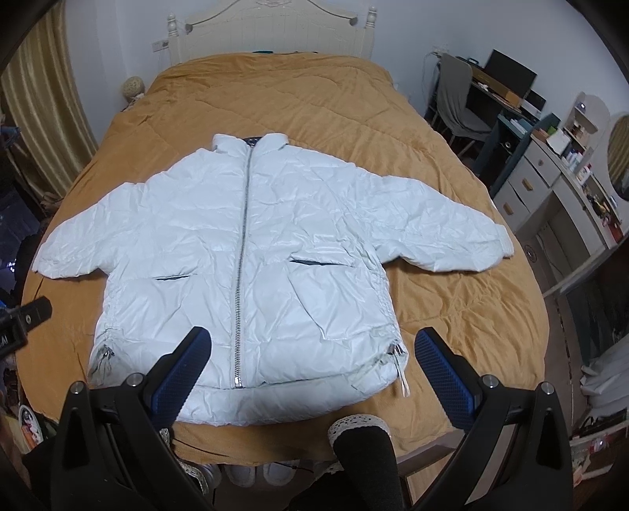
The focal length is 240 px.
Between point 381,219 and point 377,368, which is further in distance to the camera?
point 381,219

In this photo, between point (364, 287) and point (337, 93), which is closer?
point (364, 287)

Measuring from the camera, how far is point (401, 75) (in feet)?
4.640

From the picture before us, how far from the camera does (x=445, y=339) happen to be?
1.236 ft

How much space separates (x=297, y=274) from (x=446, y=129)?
191.4 centimetres

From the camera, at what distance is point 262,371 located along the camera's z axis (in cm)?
29.9

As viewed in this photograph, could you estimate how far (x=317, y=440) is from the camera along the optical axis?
0.278 metres

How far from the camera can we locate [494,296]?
408 millimetres

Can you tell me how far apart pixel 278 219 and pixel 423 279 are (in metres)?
0.318

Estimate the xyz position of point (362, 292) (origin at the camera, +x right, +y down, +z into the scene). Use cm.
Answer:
(8.2, 5.2, 37.1)

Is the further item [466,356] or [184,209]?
[184,209]

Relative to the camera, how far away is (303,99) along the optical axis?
2.921 ft

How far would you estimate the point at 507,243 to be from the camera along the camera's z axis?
1.411 feet

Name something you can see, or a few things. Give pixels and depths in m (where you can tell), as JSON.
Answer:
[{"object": "headboard", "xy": [271, 35]}, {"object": "bed", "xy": [432, 157], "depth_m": 0.676}]

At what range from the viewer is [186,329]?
0.329 meters

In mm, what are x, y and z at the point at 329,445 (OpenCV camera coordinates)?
(28, 274, 275)

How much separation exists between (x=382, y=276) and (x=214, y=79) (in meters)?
1.401

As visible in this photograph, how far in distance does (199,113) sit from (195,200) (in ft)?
1.988
